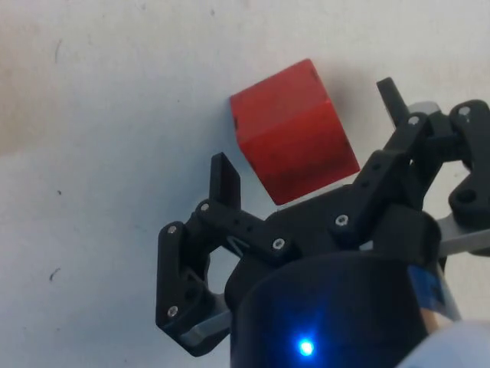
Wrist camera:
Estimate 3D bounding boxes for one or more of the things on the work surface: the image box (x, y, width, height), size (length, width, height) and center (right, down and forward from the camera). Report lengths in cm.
- red cube: [230, 59, 129, 146]; [4.8, 4.6, 5.3]; [2.5, -3.0, 25.4] cm

